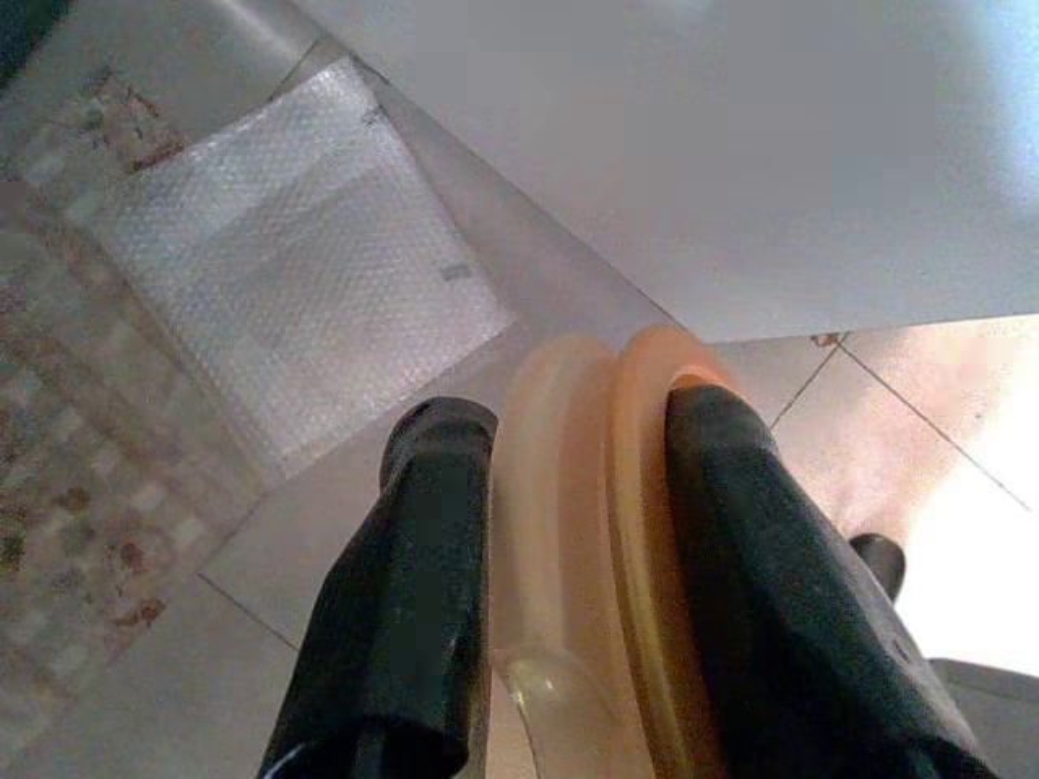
The physical width of the bubble-wrap sheet comes out to 26.0 cm.
